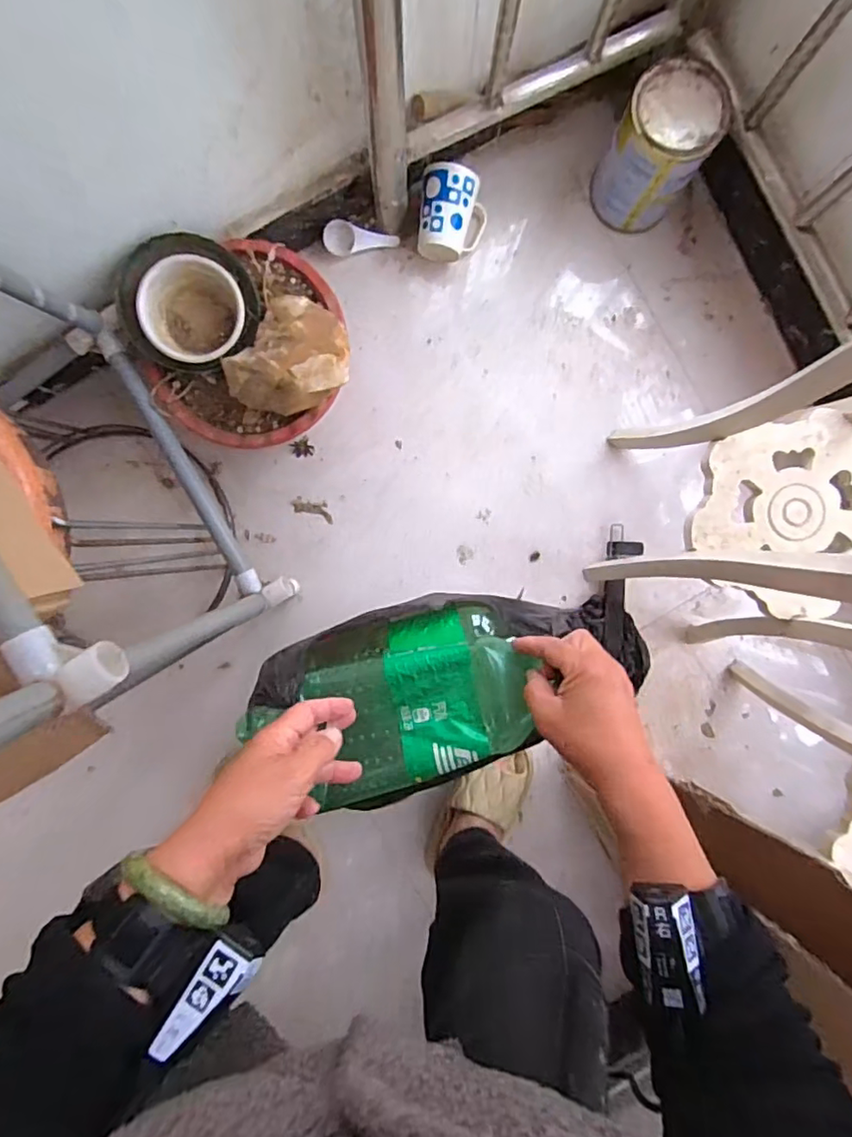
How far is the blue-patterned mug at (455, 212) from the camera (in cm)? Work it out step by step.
Edge pixels: (456, 162), (448, 263)
Physical span: about 15.1 cm
Apparent span = sqrt((456 - 448)^2 + (263 - 162)^2) = 101 px
Focal length: about 580 px
Distance = focal length * physical span / apparent span = 580 * 15.1 / 101 = 86.7 cm
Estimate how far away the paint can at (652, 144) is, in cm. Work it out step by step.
Edge pixels: (704, 62), (618, 232)
Physical span: about 26.8 cm
Apparent span = sqrt((704 - 618)^2 + (232 - 62)^2) = 191 px
Distance = focal length * physical span / apparent span = 580 * 26.8 / 191 = 81.4 cm
